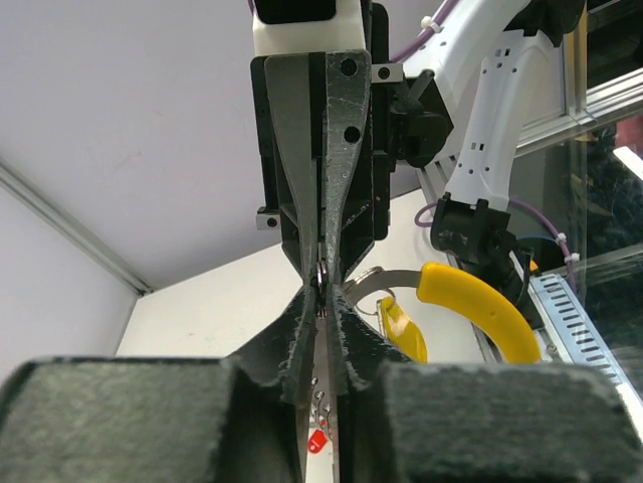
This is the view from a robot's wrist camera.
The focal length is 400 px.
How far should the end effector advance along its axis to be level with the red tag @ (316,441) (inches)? Roughly 1.9 inches
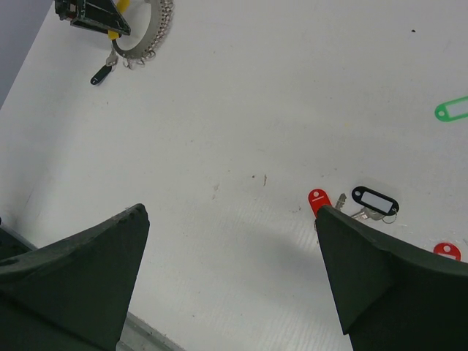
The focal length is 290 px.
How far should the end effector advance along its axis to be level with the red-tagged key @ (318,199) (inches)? Roughly 4.4 inches
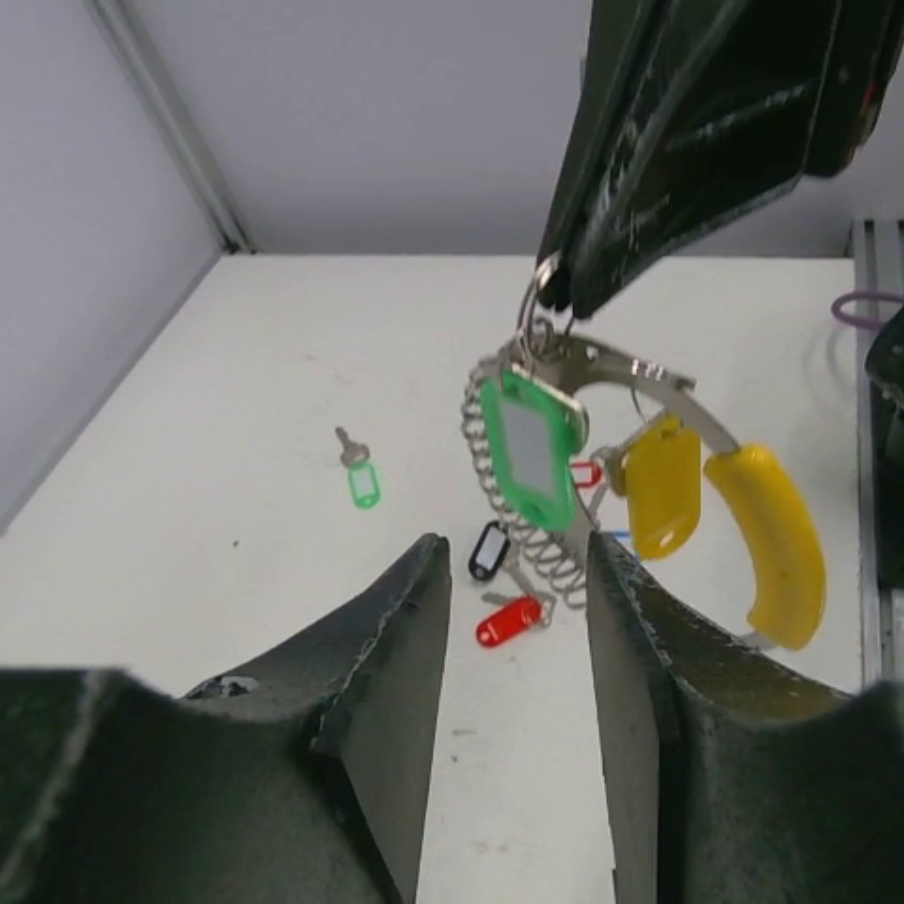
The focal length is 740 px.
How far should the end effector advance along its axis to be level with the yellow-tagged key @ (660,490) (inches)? Roughly 1.1 inches
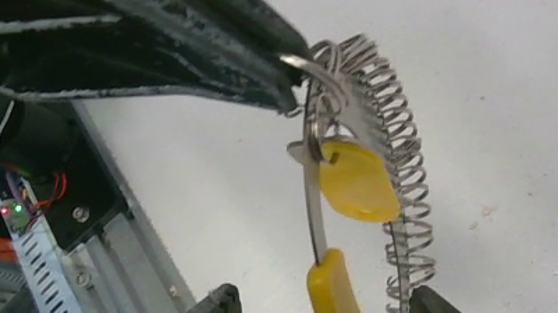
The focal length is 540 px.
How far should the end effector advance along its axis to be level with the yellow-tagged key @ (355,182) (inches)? Roughly 0.6 inches
